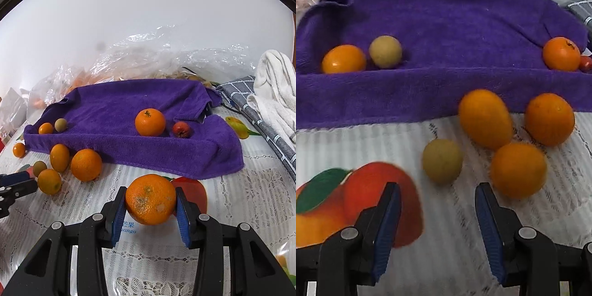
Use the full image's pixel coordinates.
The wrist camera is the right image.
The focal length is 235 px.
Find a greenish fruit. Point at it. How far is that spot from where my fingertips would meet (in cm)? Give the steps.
Where the fingertips would meet: at (438, 190), depth ≈ 13.1 cm
Greenish fruit: at (443, 162), depth ≈ 12.5 cm
Forward = object depth − fingertip depth = 12.5 − 13.1 = -0.6 cm
Right of the fingertips ≈ 0.2 cm
Down from the fingertips ≈ -1.7 cm
Total distance = √(forward² + right² + down²) = √((-0.6)² + 0.2² + (-1.7)²) = 1.8 cm
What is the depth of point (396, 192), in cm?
10.4
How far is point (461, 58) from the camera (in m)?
0.209
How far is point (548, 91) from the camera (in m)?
0.169
